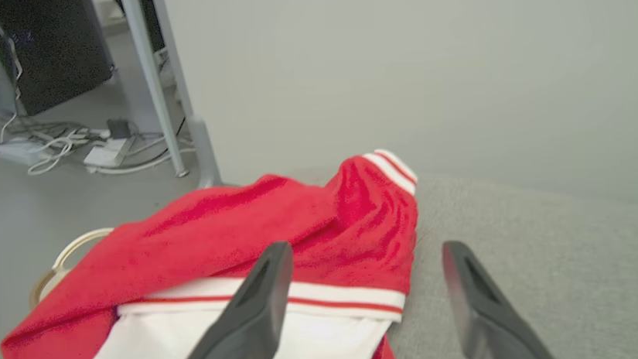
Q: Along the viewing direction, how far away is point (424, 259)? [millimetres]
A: 261 mm
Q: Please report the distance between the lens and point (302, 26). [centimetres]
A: 69.4 cm
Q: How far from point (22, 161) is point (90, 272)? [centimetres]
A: 142.7 cm
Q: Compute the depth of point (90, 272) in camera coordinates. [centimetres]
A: 20.3 cm
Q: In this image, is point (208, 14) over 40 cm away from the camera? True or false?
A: true
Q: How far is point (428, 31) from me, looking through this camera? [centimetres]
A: 60.8 cm
